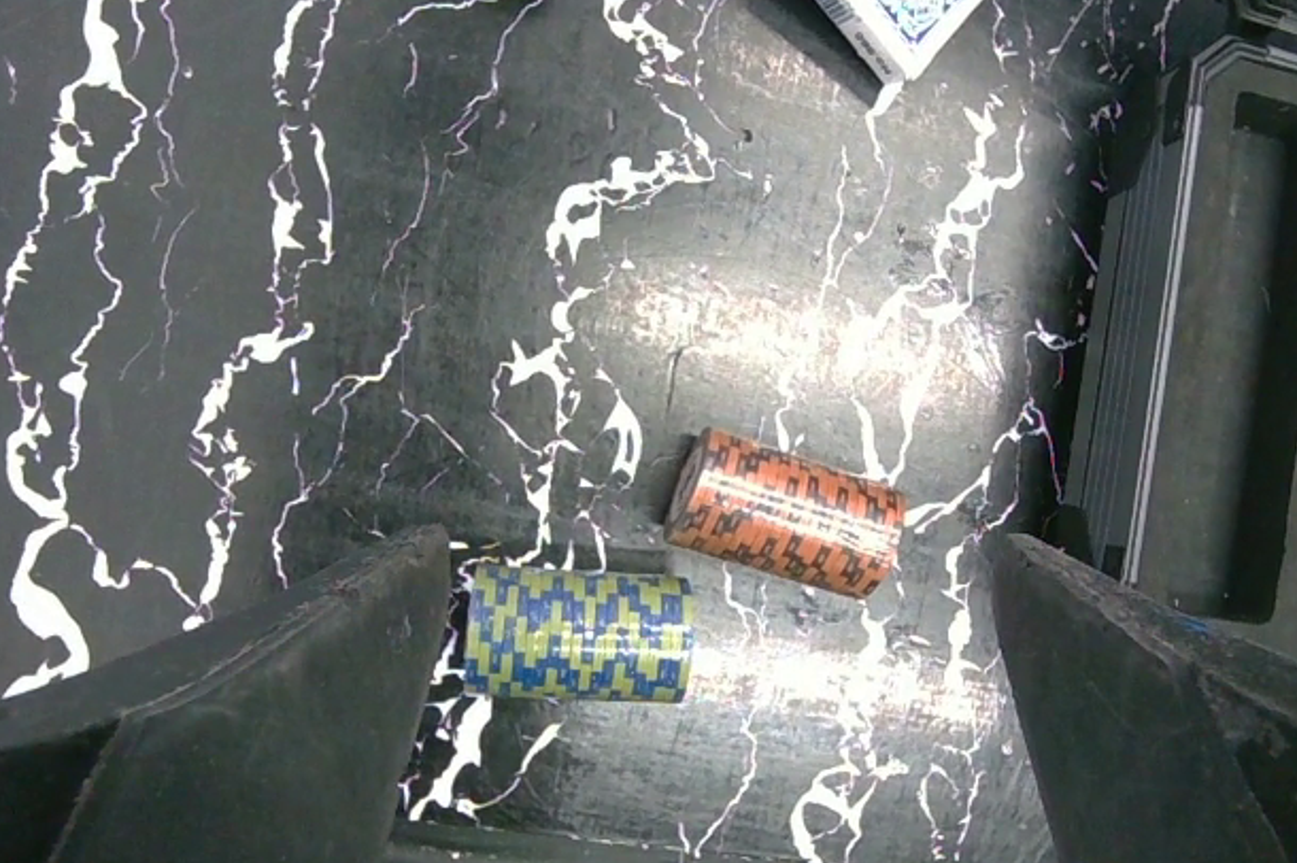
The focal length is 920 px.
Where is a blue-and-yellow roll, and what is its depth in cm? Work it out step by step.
Location: (577, 634)
Endpoints: (466, 628), (691, 642)
Size in the image = sqrt((691 - 466)^2 + (642 - 628)^2) = 225 px
True size ≈ 6.5 cm
Depth = focal length * true size / size in the image = 920 * 6.5 / 225 = 26.6 cm
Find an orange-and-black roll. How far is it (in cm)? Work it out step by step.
Location: (770, 511)
Endpoints: (681, 482), (896, 550)
Size in the image = sqrt((896 - 681)^2 + (550 - 482)^2) = 225 px
True size ≈ 7.1 cm
Depth = focal length * true size / size in the image = 920 * 7.1 / 225 = 29.0 cm
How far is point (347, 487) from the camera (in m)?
0.293
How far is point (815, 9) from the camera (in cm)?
32.2
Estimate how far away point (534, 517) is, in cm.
30.4
